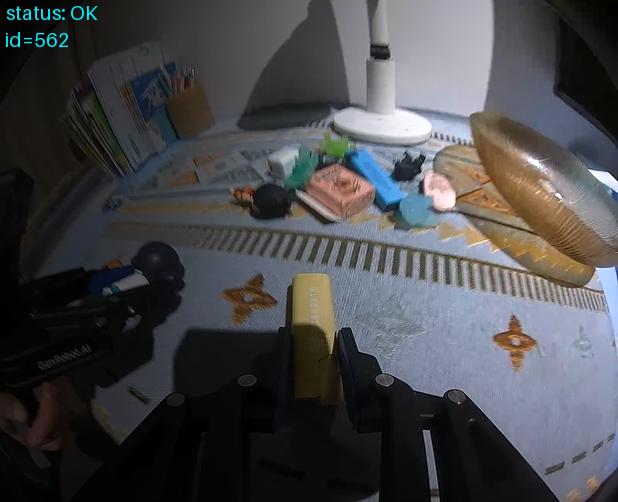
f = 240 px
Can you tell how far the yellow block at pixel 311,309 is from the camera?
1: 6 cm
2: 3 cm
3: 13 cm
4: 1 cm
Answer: 3
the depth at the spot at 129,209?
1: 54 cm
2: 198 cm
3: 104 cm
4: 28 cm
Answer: 4
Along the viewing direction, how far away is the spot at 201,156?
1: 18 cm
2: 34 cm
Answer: 2
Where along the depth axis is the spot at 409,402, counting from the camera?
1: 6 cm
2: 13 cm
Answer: 1
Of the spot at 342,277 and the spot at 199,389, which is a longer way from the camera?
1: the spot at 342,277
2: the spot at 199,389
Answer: 1
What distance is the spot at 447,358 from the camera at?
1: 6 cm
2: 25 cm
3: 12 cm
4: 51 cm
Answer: 3
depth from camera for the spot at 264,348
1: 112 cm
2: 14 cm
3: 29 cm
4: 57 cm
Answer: 2
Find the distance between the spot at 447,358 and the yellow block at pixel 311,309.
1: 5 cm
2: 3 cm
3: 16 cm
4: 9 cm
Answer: 4
